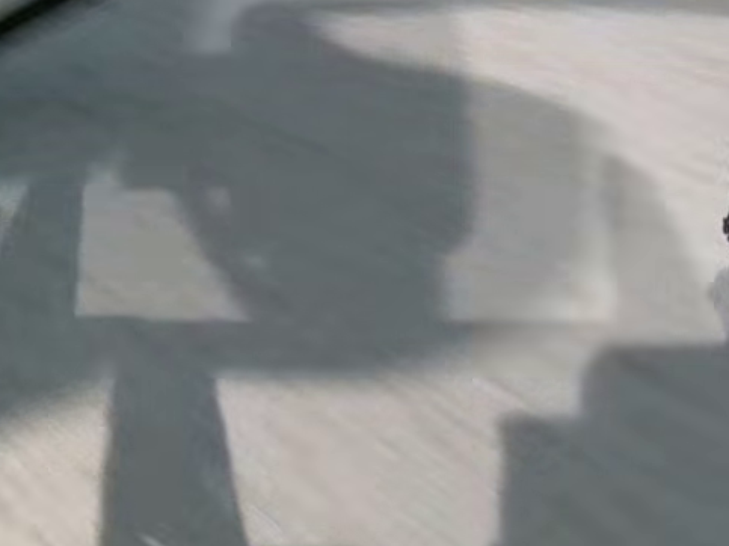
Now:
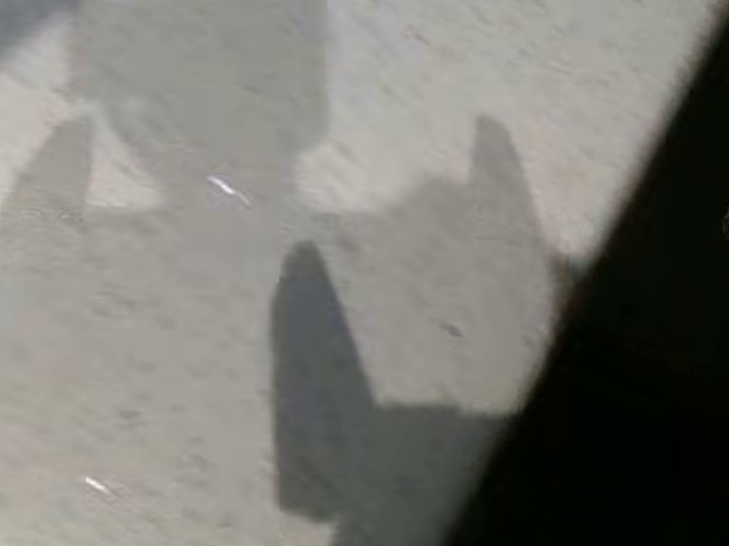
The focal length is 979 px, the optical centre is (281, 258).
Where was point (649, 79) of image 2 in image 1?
out of view
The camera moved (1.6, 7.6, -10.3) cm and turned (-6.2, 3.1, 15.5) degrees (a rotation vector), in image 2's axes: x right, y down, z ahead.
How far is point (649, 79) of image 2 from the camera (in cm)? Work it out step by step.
Same point in image 1: out of view, so can't triangulate
Depth by eye ~ 26.9 cm
